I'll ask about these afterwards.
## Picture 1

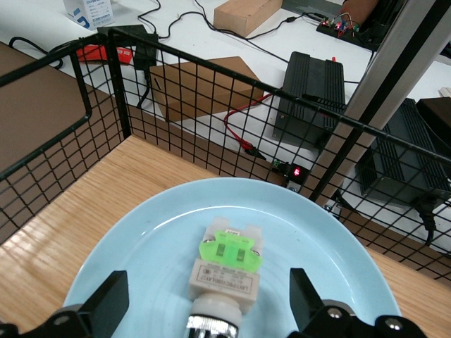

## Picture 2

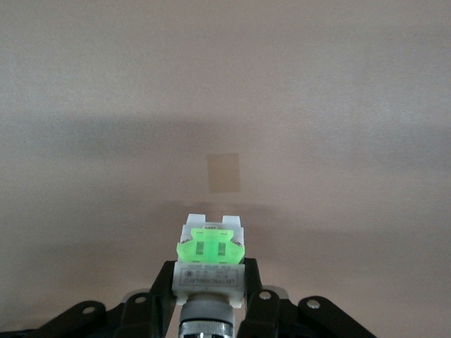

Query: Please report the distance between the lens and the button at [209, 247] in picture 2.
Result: 0.149 m
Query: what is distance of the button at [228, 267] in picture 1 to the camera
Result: 0.150 m
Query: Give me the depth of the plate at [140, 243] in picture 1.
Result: 0.177 m
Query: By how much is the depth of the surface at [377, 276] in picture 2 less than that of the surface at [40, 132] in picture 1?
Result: 0.219 m
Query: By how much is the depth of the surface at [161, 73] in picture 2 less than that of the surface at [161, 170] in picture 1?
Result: 0.031 m
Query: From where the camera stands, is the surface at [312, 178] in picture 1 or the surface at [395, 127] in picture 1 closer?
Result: The surface at [312, 178] in picture 1
